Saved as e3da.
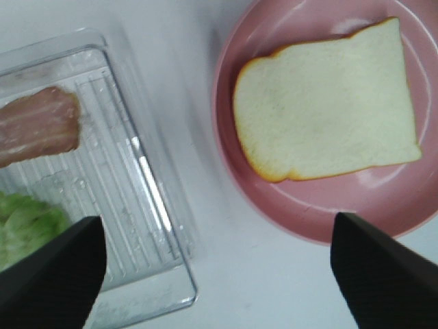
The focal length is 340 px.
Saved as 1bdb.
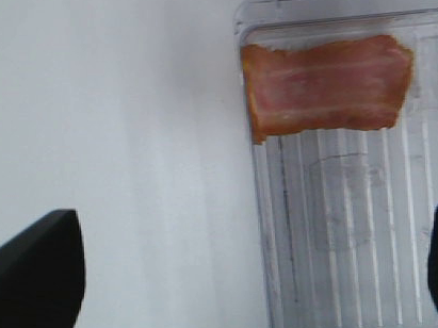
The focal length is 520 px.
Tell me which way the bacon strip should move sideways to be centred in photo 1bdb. left
